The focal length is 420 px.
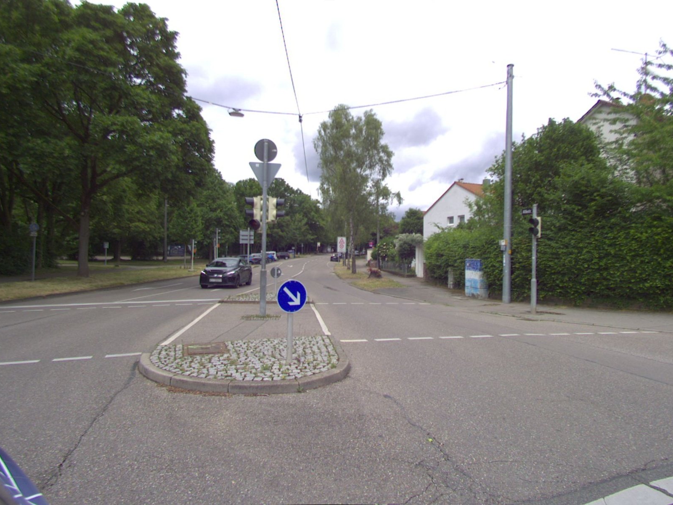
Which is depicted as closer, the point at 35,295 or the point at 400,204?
the point at 35,295

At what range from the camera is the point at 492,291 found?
1795cm

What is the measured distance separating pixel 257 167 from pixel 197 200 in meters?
13.8

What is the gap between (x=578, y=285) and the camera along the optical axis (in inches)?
579

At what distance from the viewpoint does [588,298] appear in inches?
575

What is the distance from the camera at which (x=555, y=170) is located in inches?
646

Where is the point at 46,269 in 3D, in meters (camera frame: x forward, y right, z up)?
(29.95, -20.87, -1.20)

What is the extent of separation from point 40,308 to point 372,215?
997 inches

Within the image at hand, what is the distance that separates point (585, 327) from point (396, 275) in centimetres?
2536

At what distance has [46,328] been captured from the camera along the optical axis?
994 cm

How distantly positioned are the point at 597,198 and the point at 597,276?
2556 mm

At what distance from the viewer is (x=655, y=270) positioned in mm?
13041

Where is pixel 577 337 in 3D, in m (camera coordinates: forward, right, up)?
(9.28, 5.29, -1.81)

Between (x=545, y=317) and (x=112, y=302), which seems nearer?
(x=545, y=317)

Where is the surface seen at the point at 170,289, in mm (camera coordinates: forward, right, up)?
(22413, -8912, -1946)

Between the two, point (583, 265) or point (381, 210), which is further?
point (381, 210)

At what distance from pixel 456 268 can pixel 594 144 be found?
827 centimetres

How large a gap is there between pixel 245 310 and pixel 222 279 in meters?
7.56

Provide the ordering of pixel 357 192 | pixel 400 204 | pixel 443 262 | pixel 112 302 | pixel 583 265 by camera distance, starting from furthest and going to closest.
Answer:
pixel 400 204, pixel 357 192, pixel 443 262, pixel 112 302, pixel 583 265

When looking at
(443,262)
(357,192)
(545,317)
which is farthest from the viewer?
(357,192)

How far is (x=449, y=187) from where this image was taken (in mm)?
49439

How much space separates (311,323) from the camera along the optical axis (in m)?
10.5

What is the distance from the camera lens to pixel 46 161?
55.5 ft
